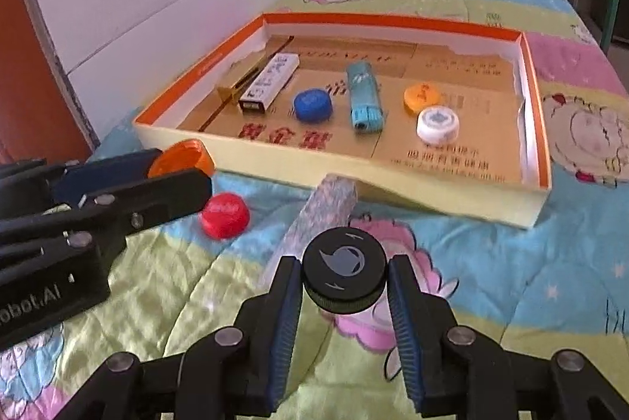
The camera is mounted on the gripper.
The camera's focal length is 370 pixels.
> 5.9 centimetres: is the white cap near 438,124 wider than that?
No.
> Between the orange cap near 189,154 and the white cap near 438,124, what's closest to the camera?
The orange cap.
